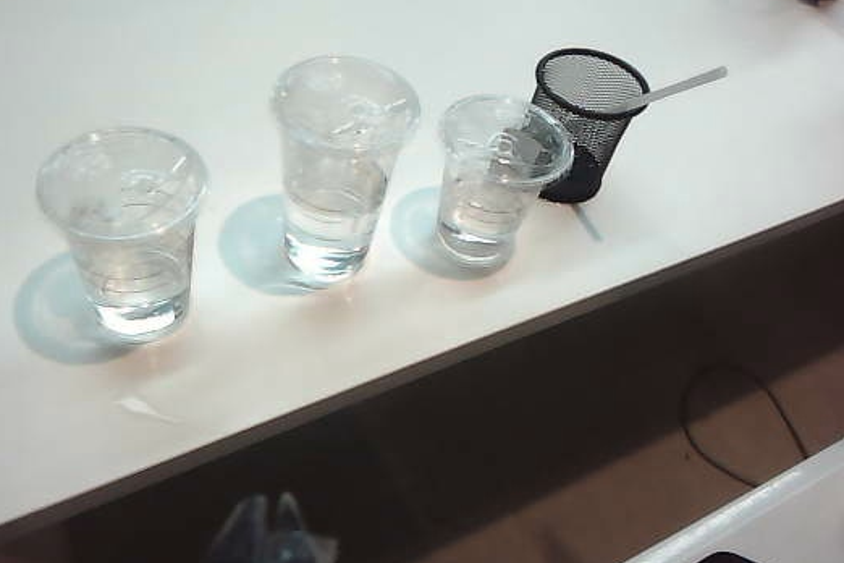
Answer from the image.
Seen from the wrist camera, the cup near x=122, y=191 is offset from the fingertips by 12 cm to the left.
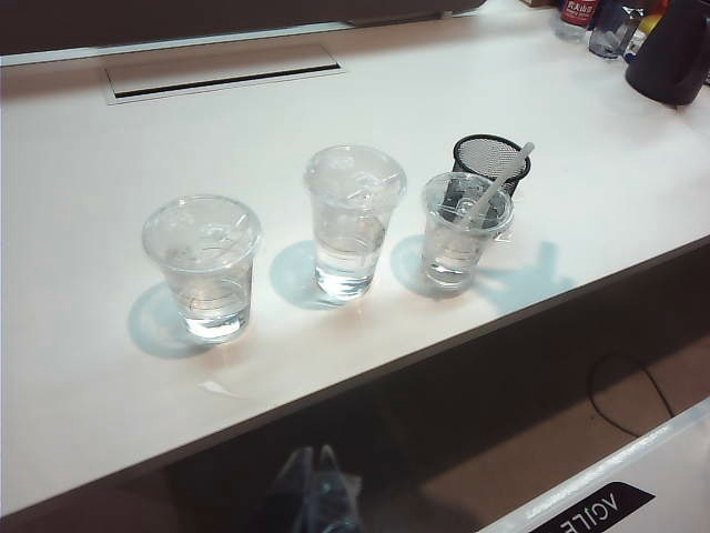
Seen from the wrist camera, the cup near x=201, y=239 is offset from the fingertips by 13 cm to the left.
